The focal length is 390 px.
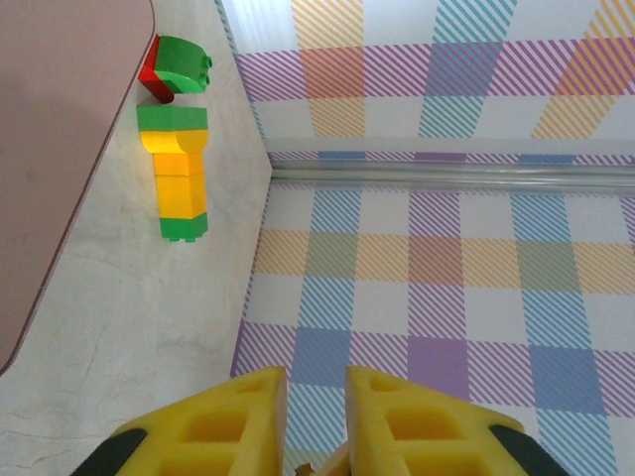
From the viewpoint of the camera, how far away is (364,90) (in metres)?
0.581

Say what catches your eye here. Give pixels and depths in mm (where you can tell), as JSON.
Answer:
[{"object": "blocks", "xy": [174, 169], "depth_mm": 336}, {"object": "tin", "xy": [60, 119], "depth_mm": 132}, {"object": "padlock", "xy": [340, 466]}]

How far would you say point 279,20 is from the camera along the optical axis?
49.0 centimetres

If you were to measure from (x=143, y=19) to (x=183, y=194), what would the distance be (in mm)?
181

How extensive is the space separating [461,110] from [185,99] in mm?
416

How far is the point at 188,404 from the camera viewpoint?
0.071 m

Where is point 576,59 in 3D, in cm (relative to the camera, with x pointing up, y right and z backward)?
(23.2, 34.1, -49.6)

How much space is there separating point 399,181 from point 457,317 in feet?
0.864

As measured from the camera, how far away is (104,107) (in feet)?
0.501

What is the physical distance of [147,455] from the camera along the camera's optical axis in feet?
0.185

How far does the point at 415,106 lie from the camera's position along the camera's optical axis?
59.7cm

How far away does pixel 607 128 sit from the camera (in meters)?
0.592

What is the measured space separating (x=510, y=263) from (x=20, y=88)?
26.48 inches

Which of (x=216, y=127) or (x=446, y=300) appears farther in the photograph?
(x=446, y=300)

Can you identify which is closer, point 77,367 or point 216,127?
point 77,367

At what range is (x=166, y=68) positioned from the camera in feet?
0.978

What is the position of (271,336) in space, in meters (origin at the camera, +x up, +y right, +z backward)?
(-0.158, -0.065, -0.631)
